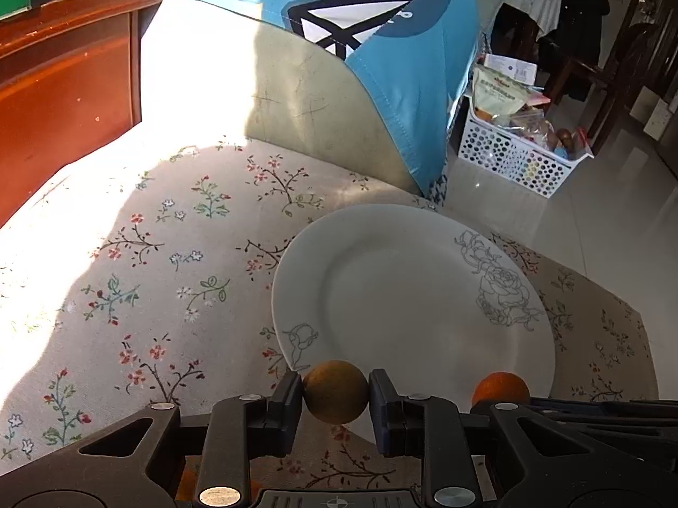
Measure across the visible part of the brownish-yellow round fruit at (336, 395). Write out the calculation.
True span ≈ 2.4 cm
Endpoints: (336, 360), (336, 424)
Apparent span = 424 − 360 = 64 px
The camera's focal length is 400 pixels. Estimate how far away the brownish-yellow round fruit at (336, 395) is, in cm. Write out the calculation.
Distance from the camera = focal length × true span / apparent span = 400 × 2.4 / 64 = 15.0 cm
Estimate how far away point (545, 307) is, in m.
0.306
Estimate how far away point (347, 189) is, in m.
0.342
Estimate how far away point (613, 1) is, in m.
2.627
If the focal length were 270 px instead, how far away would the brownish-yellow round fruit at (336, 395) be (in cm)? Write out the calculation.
Distance from the camera = focal length × true span / apparent span = 270 × 2.4 / 64 = 10.1 cm
